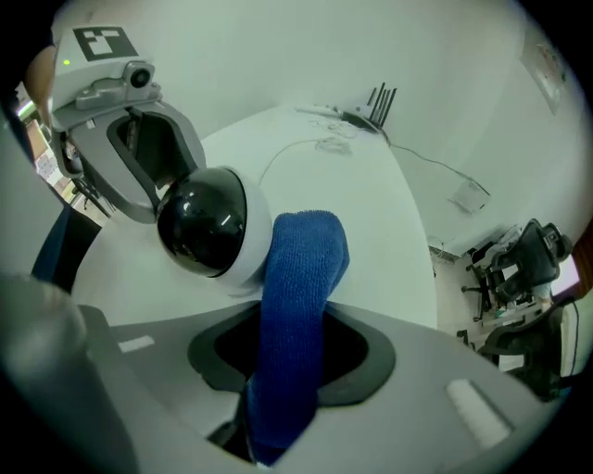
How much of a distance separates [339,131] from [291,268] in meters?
0.544

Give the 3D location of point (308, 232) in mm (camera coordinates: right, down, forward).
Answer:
(10, 0, 99)

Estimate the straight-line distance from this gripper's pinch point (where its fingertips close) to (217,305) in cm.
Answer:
8.3

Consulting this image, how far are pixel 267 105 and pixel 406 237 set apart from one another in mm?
1029

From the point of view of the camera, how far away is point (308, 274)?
8.6 centimetres

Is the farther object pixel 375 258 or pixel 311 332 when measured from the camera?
pixel 375 258

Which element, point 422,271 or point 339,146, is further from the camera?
point 339,146

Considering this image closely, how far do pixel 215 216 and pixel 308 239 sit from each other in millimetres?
60

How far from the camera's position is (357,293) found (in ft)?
0.484

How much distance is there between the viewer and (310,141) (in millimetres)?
361

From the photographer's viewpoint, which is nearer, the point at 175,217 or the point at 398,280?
the point at 175,217

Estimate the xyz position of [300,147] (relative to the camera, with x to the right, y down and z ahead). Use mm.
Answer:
(17, -220, 331)

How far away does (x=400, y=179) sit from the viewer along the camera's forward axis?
0.304 metres

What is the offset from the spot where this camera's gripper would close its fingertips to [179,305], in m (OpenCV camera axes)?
(-0.124, 0.030, 0.016)

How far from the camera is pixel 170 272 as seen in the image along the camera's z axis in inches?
5.54

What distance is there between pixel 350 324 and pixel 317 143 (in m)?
0.415

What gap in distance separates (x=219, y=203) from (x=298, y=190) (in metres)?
0.182

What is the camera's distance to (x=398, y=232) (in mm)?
203

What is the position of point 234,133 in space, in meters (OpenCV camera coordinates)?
(-0.190, -0.317, 0.374)

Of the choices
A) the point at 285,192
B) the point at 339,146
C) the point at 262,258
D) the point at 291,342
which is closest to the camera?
the point at 291,342

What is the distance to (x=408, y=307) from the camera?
0.138 m

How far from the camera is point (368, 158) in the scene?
0.340m

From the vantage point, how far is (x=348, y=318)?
71mm

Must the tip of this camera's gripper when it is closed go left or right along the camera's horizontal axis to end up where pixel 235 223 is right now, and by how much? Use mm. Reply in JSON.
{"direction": "left", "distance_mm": 25}

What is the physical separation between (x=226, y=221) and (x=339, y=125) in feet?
2.040

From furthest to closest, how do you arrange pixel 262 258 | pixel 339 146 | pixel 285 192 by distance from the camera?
pixel 339 146 → pixel 285 192 → pixel 262 258

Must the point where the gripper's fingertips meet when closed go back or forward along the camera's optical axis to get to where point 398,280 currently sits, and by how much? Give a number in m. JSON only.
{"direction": "forward", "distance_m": 0.052}
